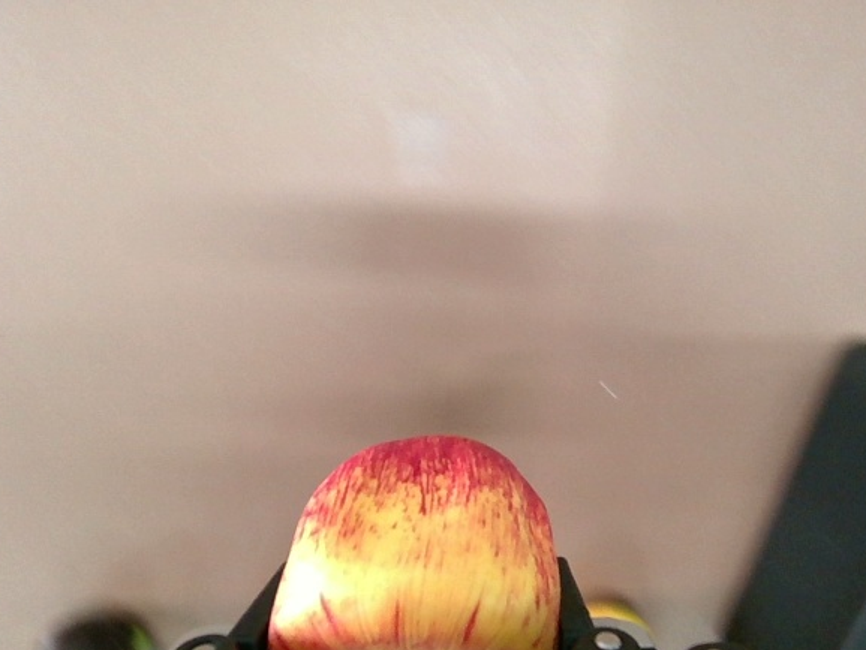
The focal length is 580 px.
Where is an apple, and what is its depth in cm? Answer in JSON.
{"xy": [418, 599], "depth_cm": 10.4}
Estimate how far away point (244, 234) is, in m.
0.292
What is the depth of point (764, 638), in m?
0.330
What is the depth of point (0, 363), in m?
0.317
